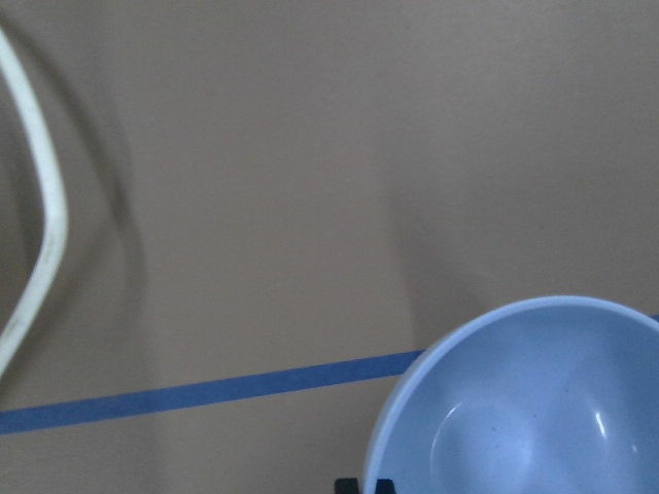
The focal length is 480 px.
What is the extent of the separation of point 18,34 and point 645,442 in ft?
1.014

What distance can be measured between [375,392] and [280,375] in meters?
0.045

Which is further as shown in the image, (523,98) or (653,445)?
(523,98)

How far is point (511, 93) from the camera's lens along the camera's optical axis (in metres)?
0.232

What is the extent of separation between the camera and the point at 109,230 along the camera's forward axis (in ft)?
0.696

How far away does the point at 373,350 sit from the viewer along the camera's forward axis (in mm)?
223

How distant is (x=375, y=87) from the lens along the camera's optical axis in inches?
8.88

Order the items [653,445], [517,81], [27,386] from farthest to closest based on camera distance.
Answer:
[517,81] > [27,386] > [653,445]

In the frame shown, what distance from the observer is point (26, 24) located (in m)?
0.210

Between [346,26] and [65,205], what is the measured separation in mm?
147

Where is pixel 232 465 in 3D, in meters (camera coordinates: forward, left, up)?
(0.215, 0.044, -0.098)

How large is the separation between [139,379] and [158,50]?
14.8cm

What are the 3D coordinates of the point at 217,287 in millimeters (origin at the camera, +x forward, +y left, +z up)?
(216, 51, -18)

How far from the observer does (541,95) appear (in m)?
0.234

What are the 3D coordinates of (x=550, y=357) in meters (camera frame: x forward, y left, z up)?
(0.185, -0.086, -0.042)

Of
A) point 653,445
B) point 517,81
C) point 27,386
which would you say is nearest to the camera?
point 653,445

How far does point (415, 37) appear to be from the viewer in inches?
8.98

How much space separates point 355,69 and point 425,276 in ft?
0.338

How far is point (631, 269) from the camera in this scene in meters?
0.237

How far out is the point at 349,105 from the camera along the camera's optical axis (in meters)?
0.224

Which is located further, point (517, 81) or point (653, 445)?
point (517, 81)

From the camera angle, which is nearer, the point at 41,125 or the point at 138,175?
the point at 41,125

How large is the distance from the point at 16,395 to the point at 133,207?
0.314ft
